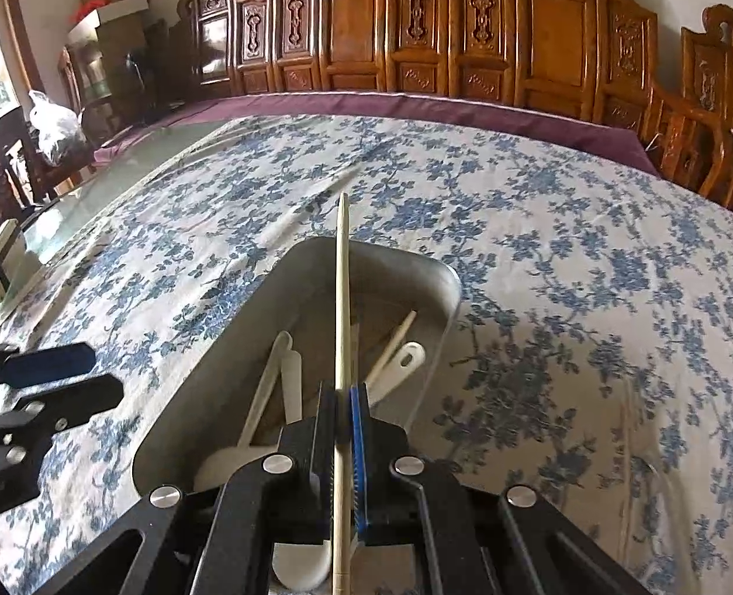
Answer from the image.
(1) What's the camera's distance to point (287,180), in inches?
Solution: 17.3 in
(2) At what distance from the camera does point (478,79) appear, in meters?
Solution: 0.971 m
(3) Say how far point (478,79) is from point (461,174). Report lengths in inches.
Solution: 32.4 in
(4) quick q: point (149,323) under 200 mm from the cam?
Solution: No
